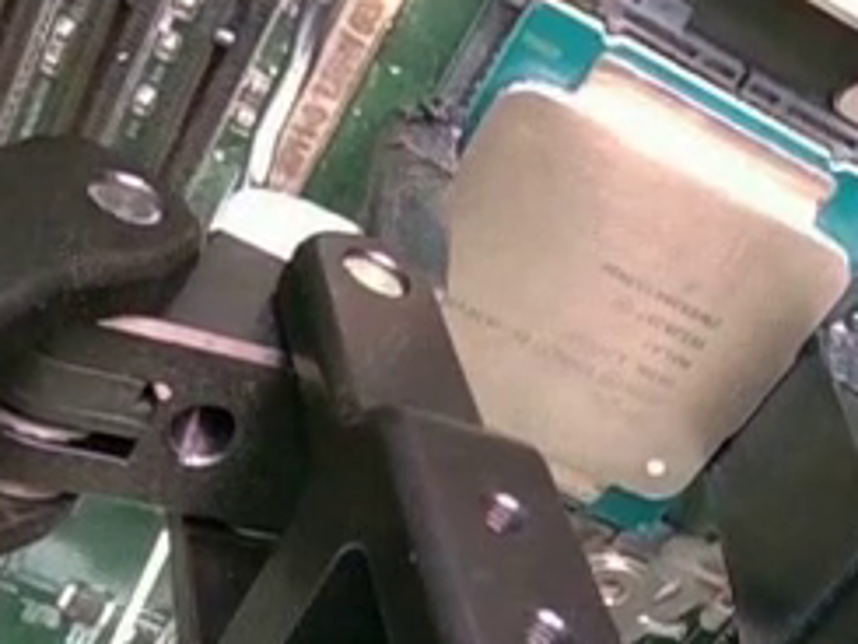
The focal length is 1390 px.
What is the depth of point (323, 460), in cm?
9.6
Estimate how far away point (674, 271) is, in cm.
14.5
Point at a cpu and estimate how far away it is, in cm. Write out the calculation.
Pixel: (649, 260)
Edges: (452, 179), (787, 370)
Span in pixels = sqrt((787 - 452)^2 + (370 - 179)^2) = 386 px
True span ≈ 4.2 cm
Depth = focal length * true span / span in pixels = 1390 * 4.2 / 386 = 15.1 cm
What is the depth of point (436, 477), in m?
0.085
